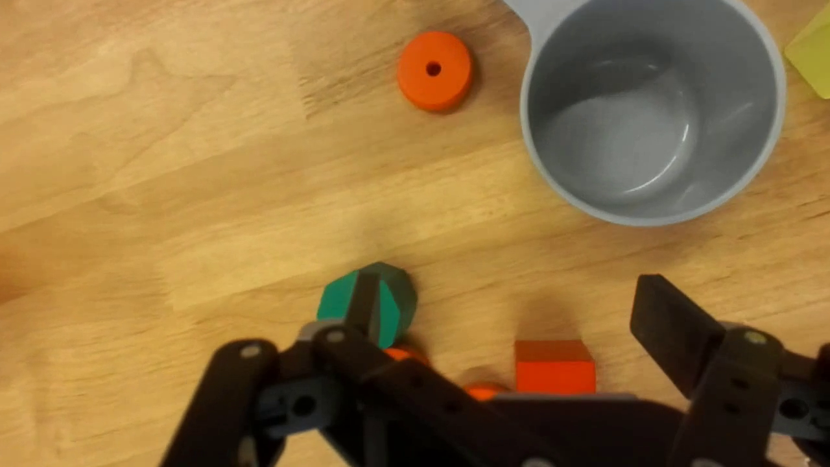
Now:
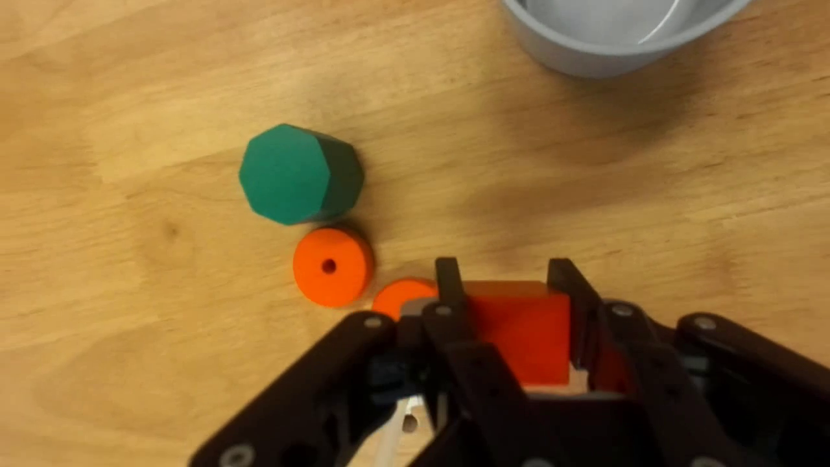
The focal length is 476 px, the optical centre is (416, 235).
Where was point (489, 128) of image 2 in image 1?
[526, 252]
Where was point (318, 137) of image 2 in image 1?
[386, 281]
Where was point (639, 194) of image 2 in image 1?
hidden
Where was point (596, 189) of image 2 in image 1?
[624, 301]
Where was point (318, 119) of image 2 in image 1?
[373, 249]
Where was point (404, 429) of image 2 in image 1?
out of view
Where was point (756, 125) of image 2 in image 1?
[755, 244]
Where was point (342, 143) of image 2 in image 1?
[397, 270]
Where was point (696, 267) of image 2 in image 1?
hidden
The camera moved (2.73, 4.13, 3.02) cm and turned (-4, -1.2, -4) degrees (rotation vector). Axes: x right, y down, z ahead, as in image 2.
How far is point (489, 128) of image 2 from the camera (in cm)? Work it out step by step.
Match in image 1: (526, 252)
Lens distortion: small
With the camera's turn undone = (526, 252) rotated by (4, 1.2, 4) degrees = (536, 227)
Shift in y = 227 - 128 = 99 px
Pixels from centre = 227 - 235 = -8 px
Depth = (focal length * move down - pixels from centre * move ahead) / shift = (476 * 4.13 - (-8) * 3.02) / 99 = (1965.88 - (-24.16)) / 99 = 1990.04 / 99 = 20.1 cm
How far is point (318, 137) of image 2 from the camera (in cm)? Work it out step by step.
Match in image 1: (386, 281)
Lens distortion: small
With the camera's turn undone = (386, 281) rotated by (4, 1.2, 4) degrees = (394, 246)
Shift in y = 246 - 137 = 109 px
Pixels from centre = 246 - 235 = 11 px
Depth = (focal length * move down - pixels from centre * move ahead) / shift = (476 * 4.13 - 11 * 3.02) / 109 = (1965.88 - 33.22) / 109 = 1932.66 / 109 = 17.7 cm
